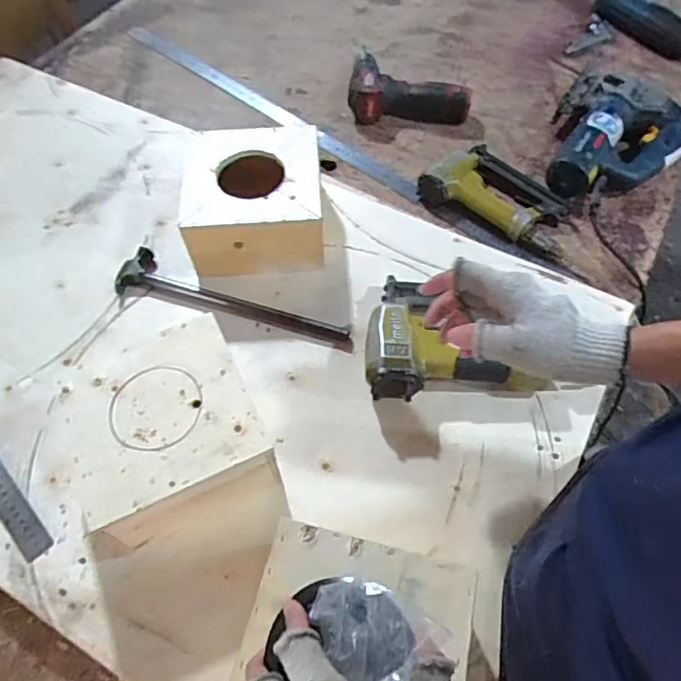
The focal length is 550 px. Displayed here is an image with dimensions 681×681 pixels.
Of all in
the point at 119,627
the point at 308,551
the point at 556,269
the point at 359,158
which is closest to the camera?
the point at 308,551

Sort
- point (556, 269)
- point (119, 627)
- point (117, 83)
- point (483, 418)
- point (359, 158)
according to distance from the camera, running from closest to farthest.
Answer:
point (119, 627) → point (483, 418) → point (556, 269) → point (359, 158) → point (117, 83)

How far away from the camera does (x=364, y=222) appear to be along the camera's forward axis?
75.3 cm

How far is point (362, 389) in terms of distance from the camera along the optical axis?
62.1 cm

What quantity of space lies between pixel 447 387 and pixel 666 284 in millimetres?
1250

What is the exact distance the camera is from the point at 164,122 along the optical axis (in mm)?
869

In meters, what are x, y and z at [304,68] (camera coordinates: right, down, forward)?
(-0.063, -0.473, 0.964)

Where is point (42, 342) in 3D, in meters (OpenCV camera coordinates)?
(-0.356, 0.003, 0.660)

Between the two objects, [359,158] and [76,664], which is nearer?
[76,664]

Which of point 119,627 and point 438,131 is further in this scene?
point 438,131

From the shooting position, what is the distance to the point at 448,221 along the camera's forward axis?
0.78 m

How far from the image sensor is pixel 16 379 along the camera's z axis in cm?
63.3

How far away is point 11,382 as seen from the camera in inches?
24.88

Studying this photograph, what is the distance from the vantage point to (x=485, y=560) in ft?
1.73

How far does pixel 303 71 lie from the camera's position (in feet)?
3.15

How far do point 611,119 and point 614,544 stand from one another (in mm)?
665

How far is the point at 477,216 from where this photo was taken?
78.1cm

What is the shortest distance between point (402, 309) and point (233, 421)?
0.23 meters

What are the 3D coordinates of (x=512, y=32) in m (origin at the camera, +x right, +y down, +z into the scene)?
(0.311, -0.556, 1.001)

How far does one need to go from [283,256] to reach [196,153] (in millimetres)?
170

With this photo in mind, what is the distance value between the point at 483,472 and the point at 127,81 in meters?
0.88

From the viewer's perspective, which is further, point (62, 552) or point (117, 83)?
point (117, 83)

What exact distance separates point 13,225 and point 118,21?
0.57 m
